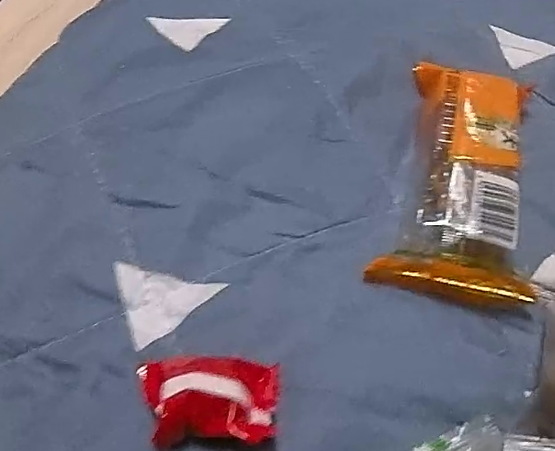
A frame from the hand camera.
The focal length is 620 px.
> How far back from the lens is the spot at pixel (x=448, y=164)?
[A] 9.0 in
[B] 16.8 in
[A] 9.0 in
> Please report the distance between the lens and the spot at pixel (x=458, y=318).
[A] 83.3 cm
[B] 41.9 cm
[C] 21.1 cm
[C] 21.1 cm
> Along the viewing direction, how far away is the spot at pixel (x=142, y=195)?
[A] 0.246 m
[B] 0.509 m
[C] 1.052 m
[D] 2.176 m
[A] 0.246 m
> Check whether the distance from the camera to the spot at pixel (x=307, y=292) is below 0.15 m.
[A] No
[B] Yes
[A] No
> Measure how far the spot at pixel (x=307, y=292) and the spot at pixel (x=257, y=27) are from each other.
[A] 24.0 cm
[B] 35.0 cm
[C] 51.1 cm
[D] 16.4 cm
[D] 16.4 cm
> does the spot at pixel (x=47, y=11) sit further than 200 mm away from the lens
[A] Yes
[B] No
[A] Yes
